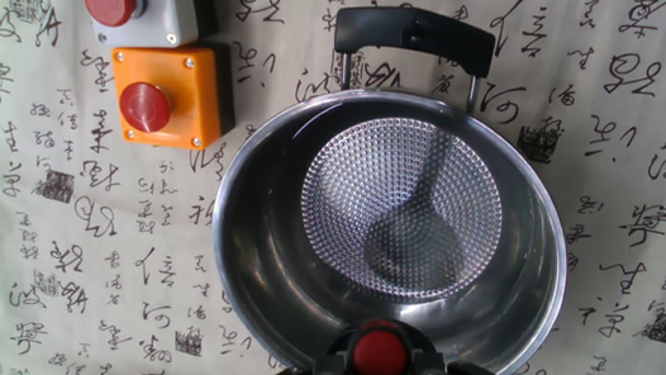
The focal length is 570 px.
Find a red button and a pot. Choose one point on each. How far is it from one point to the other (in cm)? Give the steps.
Red button: at (131, 8), depth ≈ 41.0 cm
Pot: at (233, 236), depth ≈ 48.5 cm
Offset in the image plane ≈ 17.4 cm
Depth offset = 48.5 − 41.0 = 7.5 cm
Straight-line distance = √(offset in the image plane² + depth offset²) = √(17.4² + 7.5²) = 18.9 cm
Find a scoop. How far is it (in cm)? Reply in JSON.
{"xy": [414, 256], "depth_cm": 54.5}
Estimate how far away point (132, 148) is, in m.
0.558
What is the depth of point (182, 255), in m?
0.599
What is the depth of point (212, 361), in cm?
65.3
